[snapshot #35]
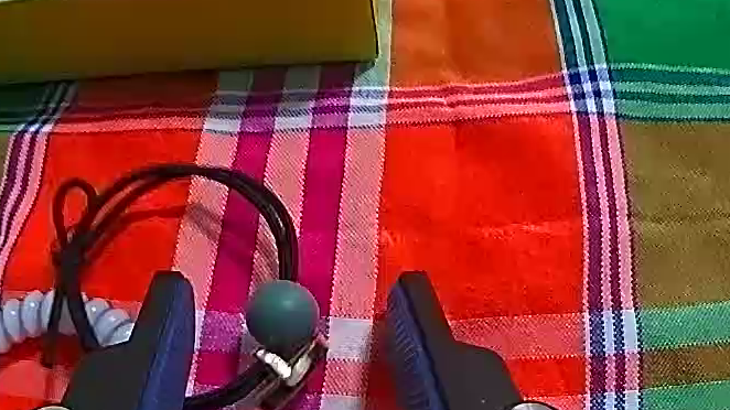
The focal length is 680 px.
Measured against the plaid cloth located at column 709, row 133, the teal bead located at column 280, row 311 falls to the left in the image.
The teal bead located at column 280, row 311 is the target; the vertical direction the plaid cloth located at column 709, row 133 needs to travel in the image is down.
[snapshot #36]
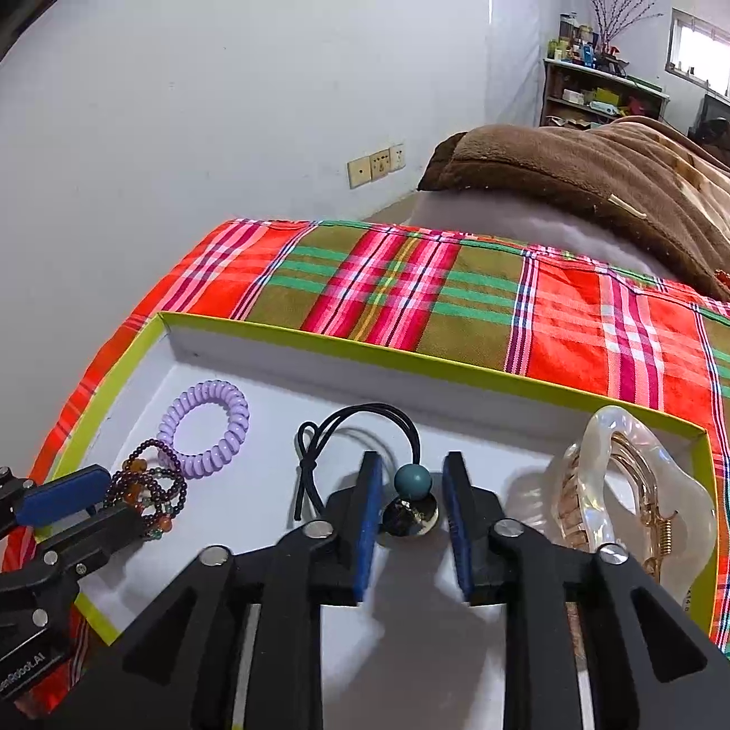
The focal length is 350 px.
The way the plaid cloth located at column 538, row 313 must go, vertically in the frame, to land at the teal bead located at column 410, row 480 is down.
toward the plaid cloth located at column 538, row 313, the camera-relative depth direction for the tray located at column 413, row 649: farther
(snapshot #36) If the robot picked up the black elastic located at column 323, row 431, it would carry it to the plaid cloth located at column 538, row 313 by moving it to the right in the frame.
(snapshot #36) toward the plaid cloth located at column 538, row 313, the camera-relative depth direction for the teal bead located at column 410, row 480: farther
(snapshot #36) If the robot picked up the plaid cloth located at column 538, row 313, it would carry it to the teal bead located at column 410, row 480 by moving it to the left in the frame.
